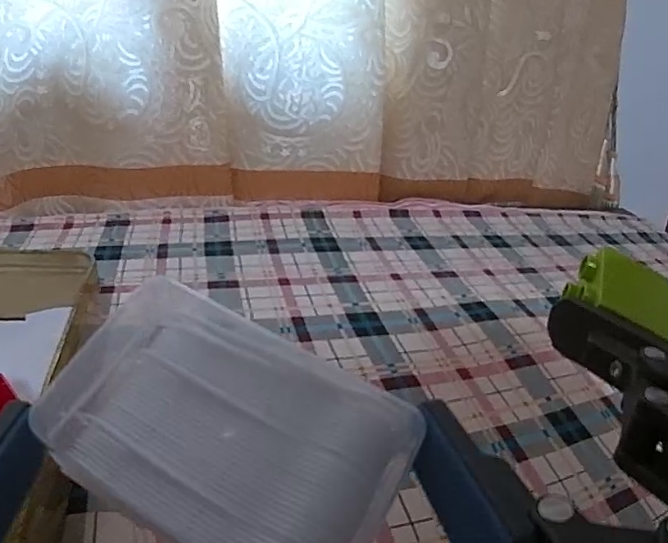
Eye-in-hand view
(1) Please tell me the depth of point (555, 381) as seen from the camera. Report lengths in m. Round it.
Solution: The camera is 0.28 meters from point (555, 381).
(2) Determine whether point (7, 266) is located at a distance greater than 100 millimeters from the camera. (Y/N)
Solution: Y
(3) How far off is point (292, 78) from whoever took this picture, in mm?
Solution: Depth: 406 millimeters.
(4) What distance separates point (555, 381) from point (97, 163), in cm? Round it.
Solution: Looks like 40 centimeters.
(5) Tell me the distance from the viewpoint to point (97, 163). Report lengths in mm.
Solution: 406 millimeters or so.
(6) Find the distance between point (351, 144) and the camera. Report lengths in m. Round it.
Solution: 0.46 meters or so.
